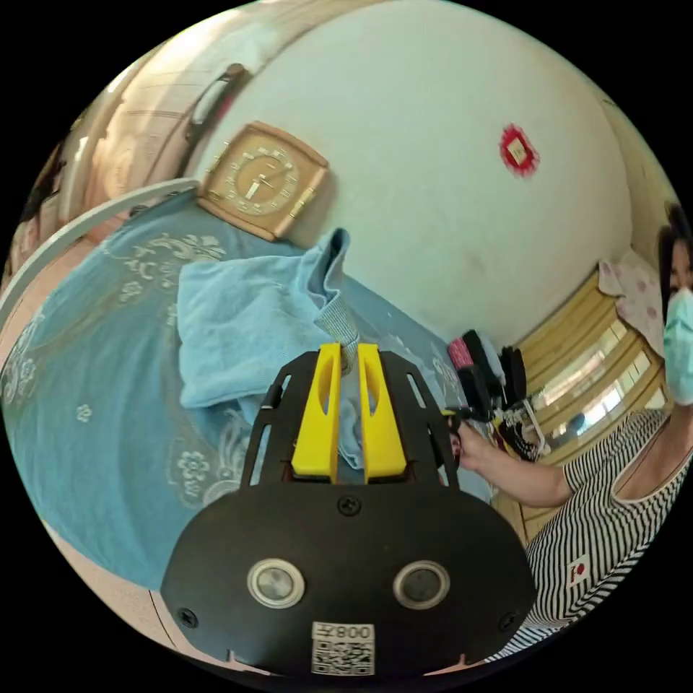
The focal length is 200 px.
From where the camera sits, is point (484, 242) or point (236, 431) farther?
point (484, 242)

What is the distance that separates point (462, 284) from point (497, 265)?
0.302 metres

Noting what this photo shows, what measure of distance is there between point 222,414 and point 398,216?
1.034m

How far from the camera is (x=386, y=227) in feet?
2.840

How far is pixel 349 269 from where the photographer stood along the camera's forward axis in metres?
1.001

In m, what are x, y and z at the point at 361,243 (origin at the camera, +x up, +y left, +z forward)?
(0.540, -0.059, 0.914)

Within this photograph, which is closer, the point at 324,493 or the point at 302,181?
the point at 324,493

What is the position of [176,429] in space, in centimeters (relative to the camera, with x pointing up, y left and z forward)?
(-11.6, 26.0, 22.3)

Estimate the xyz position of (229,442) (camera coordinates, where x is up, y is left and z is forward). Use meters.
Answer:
(-0.144, 0.192, 0.272)

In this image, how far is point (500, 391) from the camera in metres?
1.225

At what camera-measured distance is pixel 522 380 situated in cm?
125.8

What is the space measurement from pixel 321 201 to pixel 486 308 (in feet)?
4.511

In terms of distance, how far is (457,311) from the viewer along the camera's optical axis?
4.364 feet

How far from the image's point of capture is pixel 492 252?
986 mm

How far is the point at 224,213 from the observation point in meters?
0.592

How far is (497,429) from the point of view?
100.4cm

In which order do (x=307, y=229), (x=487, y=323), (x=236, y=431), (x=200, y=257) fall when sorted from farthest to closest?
(x=487, y=323), (x=307, y=229), (x=200, y=257), (x=236, y=431)

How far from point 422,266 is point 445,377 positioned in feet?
2.086

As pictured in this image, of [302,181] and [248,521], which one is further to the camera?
[302,181]

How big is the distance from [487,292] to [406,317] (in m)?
0.677

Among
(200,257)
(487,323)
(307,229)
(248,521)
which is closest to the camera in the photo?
(248,521)

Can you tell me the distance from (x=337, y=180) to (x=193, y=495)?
1.077 metres

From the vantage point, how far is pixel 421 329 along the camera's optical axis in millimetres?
1288
